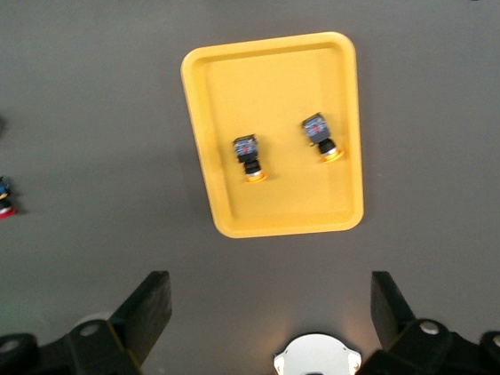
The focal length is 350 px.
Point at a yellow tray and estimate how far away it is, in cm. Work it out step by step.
Pixel: (259, 86)
Edges: (265, 40), (287, 234)
Size in pixels = sqrt((287 - 265)^2 + (234 - 40)^2) = 195 px
Real size ≈ 33.2 cm
Depth = focal length * real size / size in pixels = 350 * 33.2 / 195 = 59.6 cm
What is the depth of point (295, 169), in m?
0.607
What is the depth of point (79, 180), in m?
0.641
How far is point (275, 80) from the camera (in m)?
0.556
